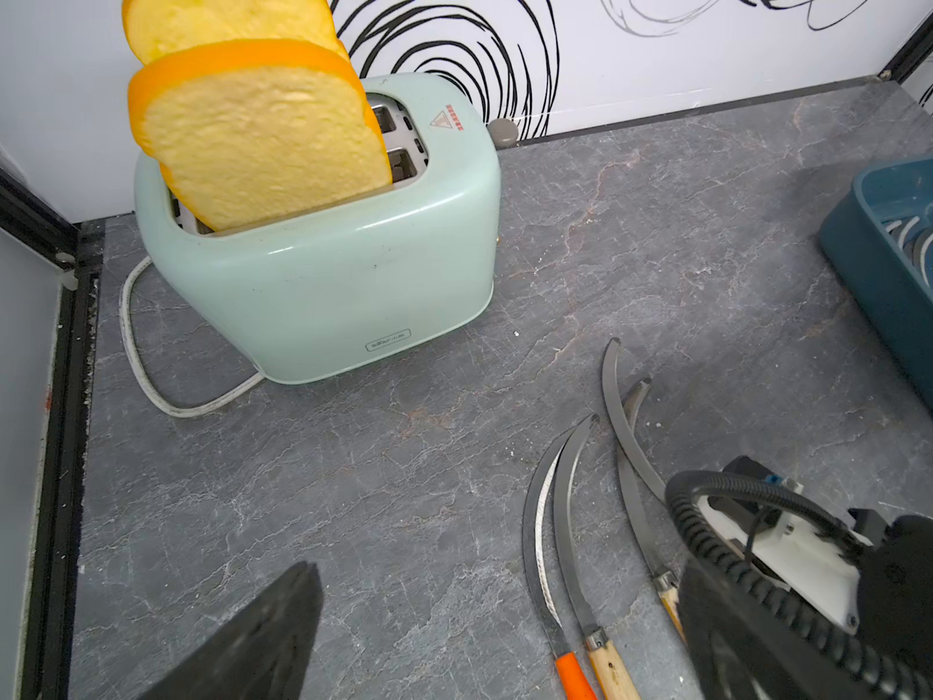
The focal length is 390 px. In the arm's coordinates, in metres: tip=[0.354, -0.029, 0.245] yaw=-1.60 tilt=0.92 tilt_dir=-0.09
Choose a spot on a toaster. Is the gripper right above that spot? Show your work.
Toaster: at (329, 287)
Spot straight below the gripper: (472, 561)
Gap right in the picture ≈ -0.099 m
Gap up in the picture ≈ 0.148 m
Picture right, in the arm's axes = (cos(yaw), sin(yaw)) = (cos(-1.60), sin(-1.60)) = (-0.029, -1.000)
Picture up, in the arm's axes = (-sin(yaw), cos(yaw)) = (1.000, -0.029)
Move = gap right × picture right + gap up × picture up = -0.099 × (-0.029, -1.000) + 0.148 × (1.000, -0.029) = (0.151, 0.095) m
Goal = tip + move = (0.354, -0.029) + (0.151, 0.095) = (0.505, 0.066) m
Length of the move = √(0.151² + 0.095²) = 0.178 m
Lined up (within 0.02 m)? 0.178 ≥ 0.02, so no
